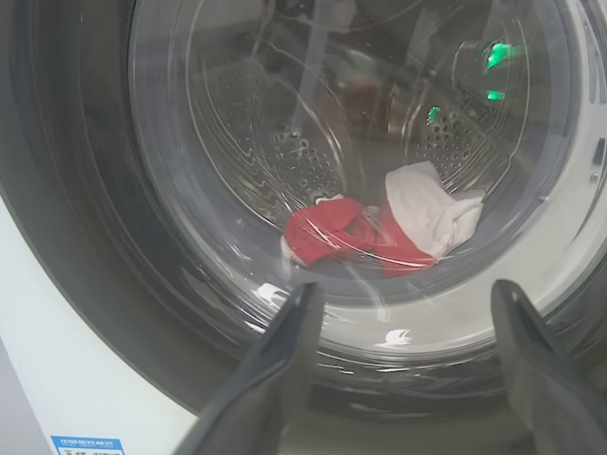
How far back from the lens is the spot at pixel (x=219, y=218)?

I'd say 38cm.

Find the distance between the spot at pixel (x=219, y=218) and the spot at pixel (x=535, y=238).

Just about 26cm.

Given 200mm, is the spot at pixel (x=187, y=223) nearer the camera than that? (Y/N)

N

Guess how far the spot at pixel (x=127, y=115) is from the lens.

About 34cm from the camera.

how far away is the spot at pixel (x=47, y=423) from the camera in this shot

The spot at pixel (x=47, y=423) sits about 47cm away.

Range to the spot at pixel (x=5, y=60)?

Approximately 29cm.

